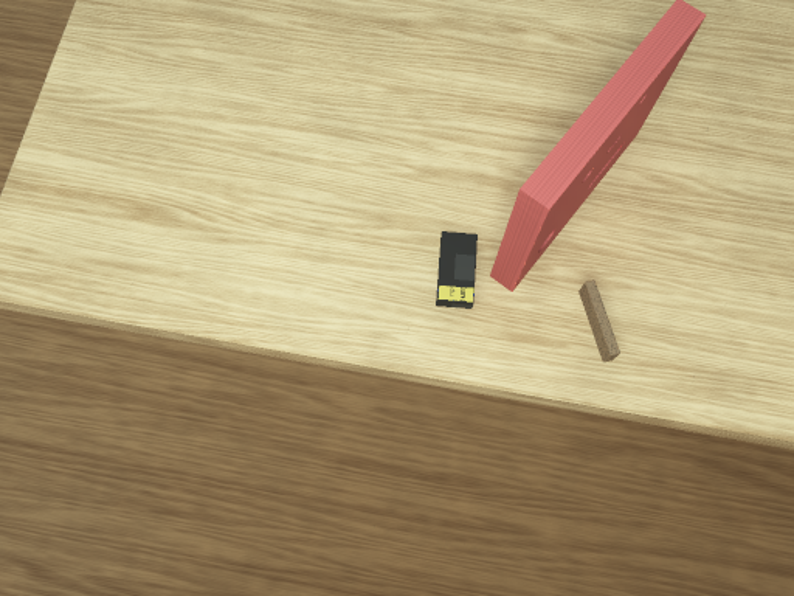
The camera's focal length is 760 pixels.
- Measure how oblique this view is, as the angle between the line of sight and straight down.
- 19 degrees
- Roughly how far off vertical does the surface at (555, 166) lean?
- 90 degrees
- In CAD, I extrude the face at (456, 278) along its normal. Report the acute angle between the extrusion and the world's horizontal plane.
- 90 degrees
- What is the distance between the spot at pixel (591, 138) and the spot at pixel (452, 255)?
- 16.0 cm
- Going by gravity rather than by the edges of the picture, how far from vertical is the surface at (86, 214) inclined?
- 90 degrees
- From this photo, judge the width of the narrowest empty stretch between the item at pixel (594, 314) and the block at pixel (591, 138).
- 4.1 cm
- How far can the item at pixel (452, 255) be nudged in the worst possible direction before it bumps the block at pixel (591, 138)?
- 1.3 cm
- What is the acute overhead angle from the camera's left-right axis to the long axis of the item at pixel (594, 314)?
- 76 degrees
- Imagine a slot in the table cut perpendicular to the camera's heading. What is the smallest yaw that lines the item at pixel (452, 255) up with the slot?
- 85 degrees
